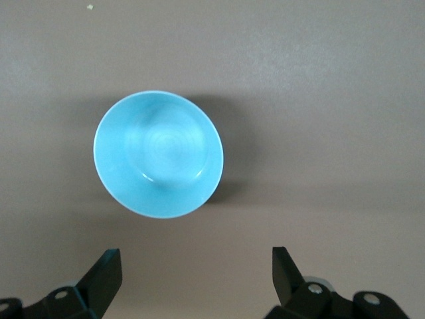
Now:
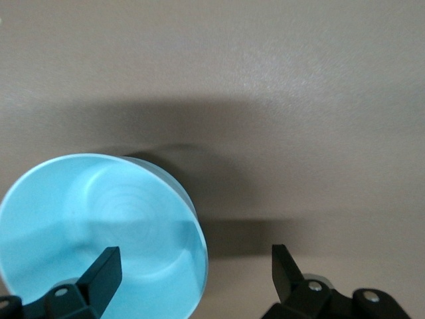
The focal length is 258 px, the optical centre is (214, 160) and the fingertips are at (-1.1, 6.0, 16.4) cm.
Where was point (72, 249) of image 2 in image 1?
[130, 164]
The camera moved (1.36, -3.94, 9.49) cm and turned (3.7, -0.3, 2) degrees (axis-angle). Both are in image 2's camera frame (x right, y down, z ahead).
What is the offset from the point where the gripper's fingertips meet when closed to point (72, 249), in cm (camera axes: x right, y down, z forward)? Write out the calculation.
In image 1: (130, 164)
Lens distortion: small
Corrected for the turn = (130, 164) rotated by (-3.7, 0.3, -2) degrees = (132, 184)
Disparity in y = 184 - 249 = -65 px
Pixels from centre = 184 - 160 = 24 px
Depth = (focal length * move down - pixels from centre * move ahead) / disparity = (258 * (-3.94) - 24 * 9.49) / (-65) = (-1016.52 - 227.76) / (-65) = -1244.28 / (-65) = 19.1 cm
Right of the camera: about -10.6 cm
Down from the camera: about 6.7 cm
Offset = (right, down, depth) - fingertips = (-10.6, 6.7, 19.1) - (-1.1, 6.0, 16.4) = (-9.5, 0.7, 2.7) cm
Is that point where the fingertips would close? no
